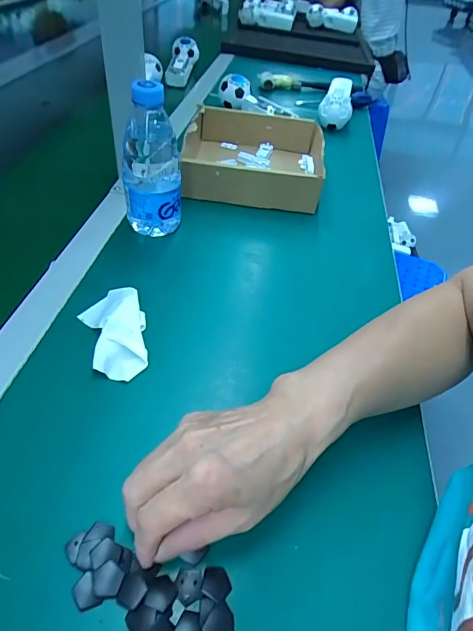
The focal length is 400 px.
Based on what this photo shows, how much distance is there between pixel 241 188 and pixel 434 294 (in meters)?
0.306

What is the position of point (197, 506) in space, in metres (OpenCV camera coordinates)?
(-0.021, 0.103, 0.219)

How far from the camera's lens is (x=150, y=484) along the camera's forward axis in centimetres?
24.0

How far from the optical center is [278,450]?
0.241 meters

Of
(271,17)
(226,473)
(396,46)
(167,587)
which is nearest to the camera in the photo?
(226,473)

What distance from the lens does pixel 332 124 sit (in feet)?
2.551

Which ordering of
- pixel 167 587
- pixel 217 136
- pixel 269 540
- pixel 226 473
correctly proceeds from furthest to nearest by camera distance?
pixel 217 136 → pixel 269 540 → pixel 167 587 → pixel 226 473

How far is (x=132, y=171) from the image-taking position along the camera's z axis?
43.6 centimetres

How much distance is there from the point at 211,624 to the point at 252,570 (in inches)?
1.52

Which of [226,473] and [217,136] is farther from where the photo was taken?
[217,136]

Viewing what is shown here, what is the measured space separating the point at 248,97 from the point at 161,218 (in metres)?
0.436

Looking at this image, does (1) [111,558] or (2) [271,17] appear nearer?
(1) [111,558]

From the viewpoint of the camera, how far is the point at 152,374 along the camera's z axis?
0.351 meters

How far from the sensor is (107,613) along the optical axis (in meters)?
0.236

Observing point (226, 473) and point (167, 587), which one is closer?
point (226, 473)

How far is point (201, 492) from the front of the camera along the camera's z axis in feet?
0.708

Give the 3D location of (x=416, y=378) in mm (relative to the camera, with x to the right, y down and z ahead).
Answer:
(133, 46, 298)

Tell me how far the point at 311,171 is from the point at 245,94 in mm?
258

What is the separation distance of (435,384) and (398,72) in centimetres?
238.1

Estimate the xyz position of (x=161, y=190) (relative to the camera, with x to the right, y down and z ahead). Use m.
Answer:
(-0.083, -0.139, 0.449)

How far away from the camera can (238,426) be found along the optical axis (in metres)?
0.248

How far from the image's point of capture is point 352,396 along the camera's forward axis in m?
0.268

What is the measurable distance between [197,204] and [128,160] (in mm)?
141
